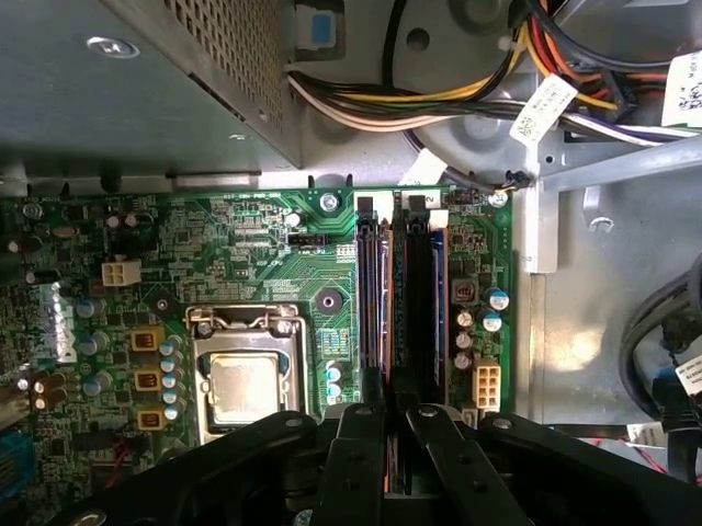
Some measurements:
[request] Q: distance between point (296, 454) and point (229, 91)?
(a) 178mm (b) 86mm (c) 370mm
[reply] (b)
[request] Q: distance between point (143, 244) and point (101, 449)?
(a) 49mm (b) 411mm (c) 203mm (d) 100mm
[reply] (d)
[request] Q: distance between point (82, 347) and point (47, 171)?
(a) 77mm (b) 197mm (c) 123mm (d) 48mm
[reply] (a)
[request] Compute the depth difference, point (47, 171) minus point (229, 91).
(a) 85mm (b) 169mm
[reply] (a)
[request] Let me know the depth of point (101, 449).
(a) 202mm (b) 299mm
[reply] (a)
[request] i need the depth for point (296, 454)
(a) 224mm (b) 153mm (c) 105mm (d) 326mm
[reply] (c)
